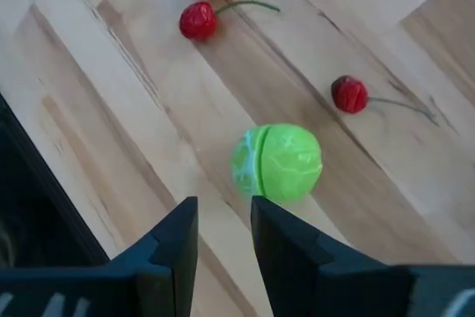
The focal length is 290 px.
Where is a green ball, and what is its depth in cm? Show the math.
Position in the image: (279, 160)
Edges: (232, 164), (322, 164)
Size in pixels = 322 − 232 = 90 px
Physical size ≈ 5.0 cm
Depth = focal length × physical size ÷ size in pixels = 290 × 5.0 ÷ 90 = 16.1 cm
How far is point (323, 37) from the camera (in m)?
0.178
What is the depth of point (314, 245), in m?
0.067
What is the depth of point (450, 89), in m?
0.159
